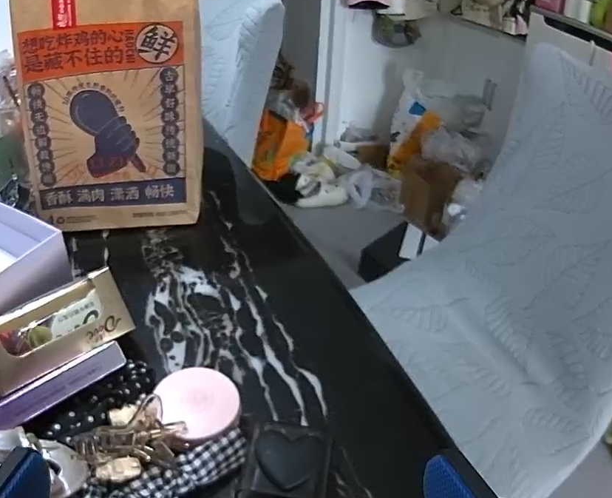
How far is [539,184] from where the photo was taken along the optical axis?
2.280 feet

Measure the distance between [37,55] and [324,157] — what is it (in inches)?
74.51

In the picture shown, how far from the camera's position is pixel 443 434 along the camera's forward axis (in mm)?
262

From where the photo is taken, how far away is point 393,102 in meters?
2.238

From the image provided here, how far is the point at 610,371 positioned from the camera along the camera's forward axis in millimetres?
565

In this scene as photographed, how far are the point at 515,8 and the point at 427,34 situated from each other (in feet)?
1.923

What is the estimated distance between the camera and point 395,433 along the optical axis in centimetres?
25.8

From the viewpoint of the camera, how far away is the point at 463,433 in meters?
0.574

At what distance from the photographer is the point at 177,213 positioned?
0.411 metres

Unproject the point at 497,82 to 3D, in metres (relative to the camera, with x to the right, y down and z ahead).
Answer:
(0.933, -0.815, 1.957)

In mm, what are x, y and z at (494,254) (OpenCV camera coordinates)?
(328, 0, 743)

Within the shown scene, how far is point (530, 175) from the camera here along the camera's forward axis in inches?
27.98

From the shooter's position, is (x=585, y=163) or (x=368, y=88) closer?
(x=585, y=163)

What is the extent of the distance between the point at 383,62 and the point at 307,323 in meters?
2.046

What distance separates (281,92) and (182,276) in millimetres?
1979

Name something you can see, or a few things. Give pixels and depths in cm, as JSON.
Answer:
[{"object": "gold windowed box", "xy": [55, 330], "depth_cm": 24.3}, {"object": "pale blue cover", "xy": [558, 256], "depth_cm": 65.9}, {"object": "black heart case", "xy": [288, 467], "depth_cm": 19.8}, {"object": "brown paper bag", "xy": [107, 108], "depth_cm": 34.6}, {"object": "gingham scrunchie", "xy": [159, 496], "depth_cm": 18.4}, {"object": "pink round compact", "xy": [196, 404], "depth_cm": 23.5}]

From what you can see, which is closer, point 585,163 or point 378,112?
point 585,163

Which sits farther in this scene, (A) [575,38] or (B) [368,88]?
(B) [368,88]
